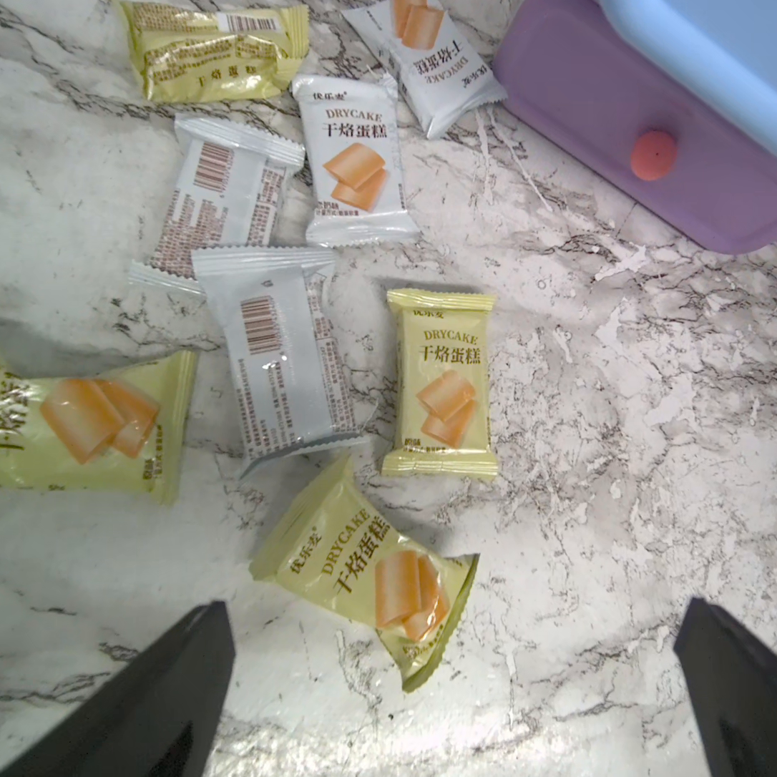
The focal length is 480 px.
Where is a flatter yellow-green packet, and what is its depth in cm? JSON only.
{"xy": [335, 554], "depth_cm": 18.3}
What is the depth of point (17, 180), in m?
0.188
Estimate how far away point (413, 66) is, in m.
0.249
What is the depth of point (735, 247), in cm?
30.4
